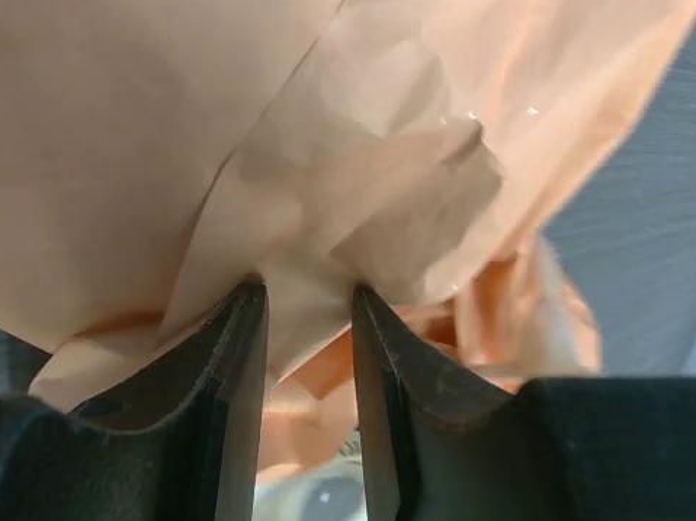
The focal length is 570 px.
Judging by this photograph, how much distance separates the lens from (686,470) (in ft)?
0.108

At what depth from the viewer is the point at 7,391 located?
0.453 feet

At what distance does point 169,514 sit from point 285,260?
0.293ft

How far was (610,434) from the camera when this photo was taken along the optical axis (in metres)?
0.034

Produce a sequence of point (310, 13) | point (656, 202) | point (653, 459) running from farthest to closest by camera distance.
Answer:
point (656, 202)
point (310, 13)
point (653, 459)

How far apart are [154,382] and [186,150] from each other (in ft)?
0.201

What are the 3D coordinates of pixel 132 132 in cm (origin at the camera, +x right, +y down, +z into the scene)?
(-4.7, -2.8, 12.0)

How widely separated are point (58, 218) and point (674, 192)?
1.354 feet

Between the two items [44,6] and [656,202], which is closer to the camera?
[44,6]

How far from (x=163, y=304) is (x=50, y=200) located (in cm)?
4.0

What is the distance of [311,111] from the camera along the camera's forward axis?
13.0 cm

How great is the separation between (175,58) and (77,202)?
0.039 metres

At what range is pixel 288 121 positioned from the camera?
13.0cm

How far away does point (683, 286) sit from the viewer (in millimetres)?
510

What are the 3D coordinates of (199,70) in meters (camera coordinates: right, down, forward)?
(-0.032, -0.041, 0.119)

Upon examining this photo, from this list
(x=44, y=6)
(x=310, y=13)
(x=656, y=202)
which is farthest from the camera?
(x=656, y=202)

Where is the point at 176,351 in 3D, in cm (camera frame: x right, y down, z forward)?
(-3.0, 1.6, 9.9)

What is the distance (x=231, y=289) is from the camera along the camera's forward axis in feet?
0.464

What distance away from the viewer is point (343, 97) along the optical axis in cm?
13.0

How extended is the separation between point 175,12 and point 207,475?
0.089 metres

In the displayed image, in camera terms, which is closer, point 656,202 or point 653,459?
point 653,459

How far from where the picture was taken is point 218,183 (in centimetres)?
13.2
